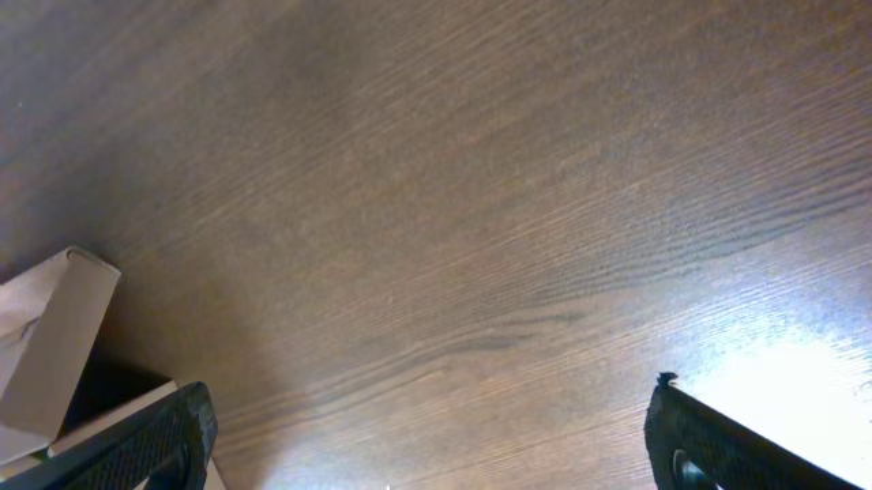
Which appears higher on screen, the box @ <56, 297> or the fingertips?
The box @ <56, 297>.
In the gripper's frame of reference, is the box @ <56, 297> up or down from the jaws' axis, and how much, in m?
0.092 m down.
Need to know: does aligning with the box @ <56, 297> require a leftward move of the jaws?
Yes
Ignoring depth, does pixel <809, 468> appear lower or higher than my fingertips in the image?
Lower.
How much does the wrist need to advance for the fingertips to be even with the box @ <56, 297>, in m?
0.191 m forward.
